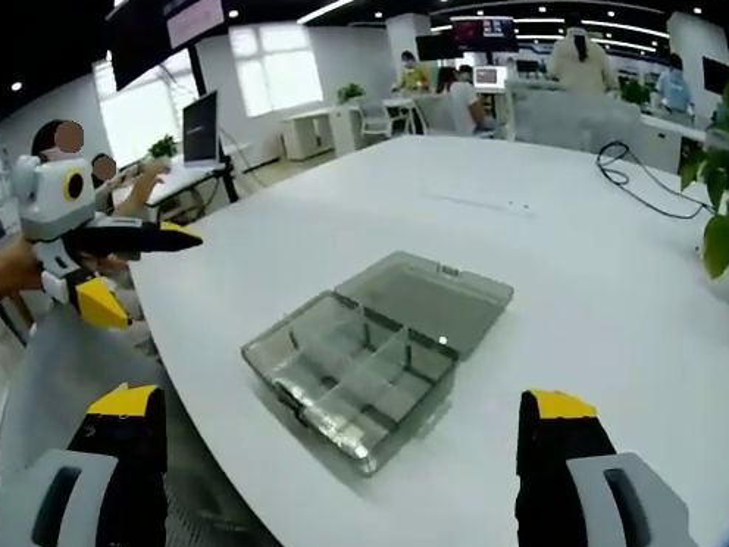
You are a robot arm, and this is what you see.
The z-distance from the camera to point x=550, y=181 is 615 mm.
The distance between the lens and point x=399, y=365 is 279 mm.
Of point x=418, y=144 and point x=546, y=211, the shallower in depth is point x=546, y=211.
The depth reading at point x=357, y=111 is 3554 mm.
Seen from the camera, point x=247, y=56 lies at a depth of 3927 mm.
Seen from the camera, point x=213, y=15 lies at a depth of 549 mm.
